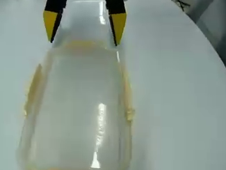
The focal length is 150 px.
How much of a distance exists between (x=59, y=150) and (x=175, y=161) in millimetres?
125

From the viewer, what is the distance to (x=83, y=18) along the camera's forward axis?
295 millimetres

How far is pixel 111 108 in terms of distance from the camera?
0.538 feet

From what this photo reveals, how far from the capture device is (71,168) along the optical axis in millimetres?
119

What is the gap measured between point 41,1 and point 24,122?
424 mm

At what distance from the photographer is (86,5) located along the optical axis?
349 mm

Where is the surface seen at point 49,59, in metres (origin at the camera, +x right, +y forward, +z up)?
(-0.092, 0.207, 0.041)

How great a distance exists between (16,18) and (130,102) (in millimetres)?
375

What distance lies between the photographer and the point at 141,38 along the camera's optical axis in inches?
10.19

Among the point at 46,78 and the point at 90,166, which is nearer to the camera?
the point at 90,166

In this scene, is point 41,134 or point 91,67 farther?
point 91,67

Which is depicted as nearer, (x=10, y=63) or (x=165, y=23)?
(x=10, y=63)

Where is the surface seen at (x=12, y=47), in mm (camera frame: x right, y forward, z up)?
(-186, 232, 85)

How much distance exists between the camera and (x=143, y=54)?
0.229 meters

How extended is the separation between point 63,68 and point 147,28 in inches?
7.51

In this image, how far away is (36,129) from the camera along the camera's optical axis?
13.8 cm

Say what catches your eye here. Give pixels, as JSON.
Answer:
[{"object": "clear container", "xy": [78, 122]}]

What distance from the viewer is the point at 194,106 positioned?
18.0cm
